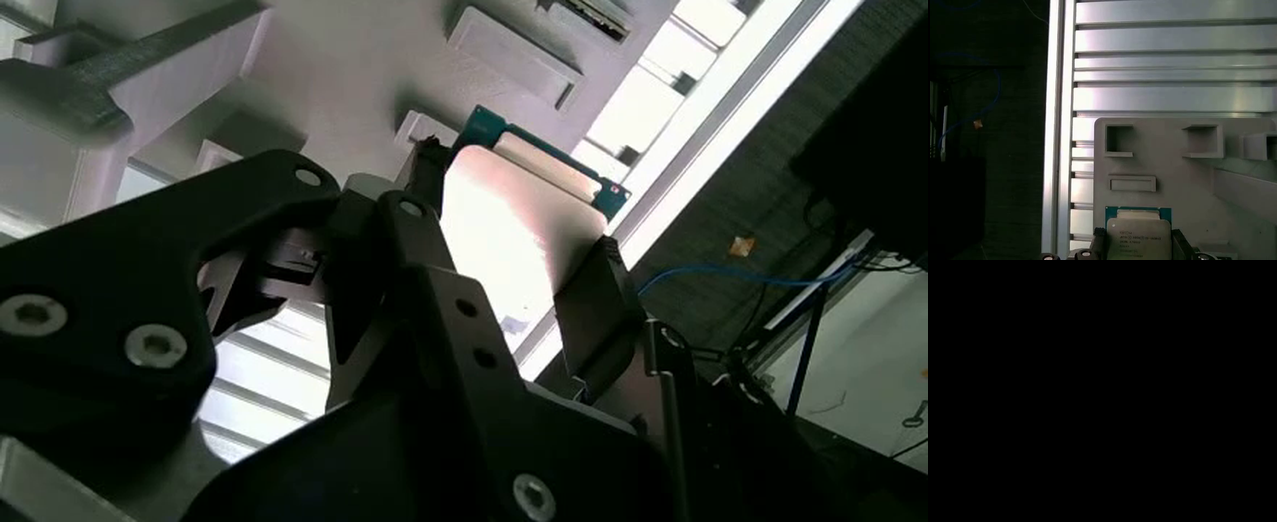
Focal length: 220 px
Need depth of the cpu @ (1138, 231) from the camera.
(A) 124 millimeters
(B) 208 millimeters

A

Looking at this photo, what's the depth of the surface at (1246, 16)?
(A) 141 millimeters
(B) 524 millimeters
(C) 272 millimeters

C

How far does the surface at (1202, 245) lie from the point of view of this shot?
(A) 246 millimeters
(B) 394 millimeters
(C) 154 millimeters
(D) 631 millimeters

A

In this picture, how far from the camera is the surface at (1033, 128)?
(A) 4735 millimeters
(B) 9621 millimeters
(C) 1147 millimeters
(D) 2330 millimeters

C

Estimate how far from the lens the surface at (1022, 28) is.
(A) 506 millimeters
(B) 1192 millimeters
(C) 776 millimeters
(D) 329 millimeters

B

